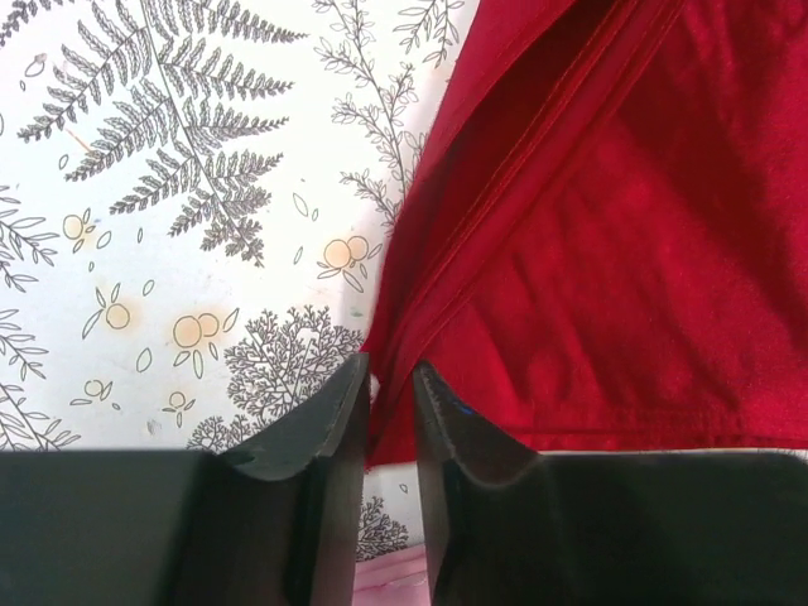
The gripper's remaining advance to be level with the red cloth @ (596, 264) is 5.2 cm.
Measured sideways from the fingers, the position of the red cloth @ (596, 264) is 7.9 cm right.
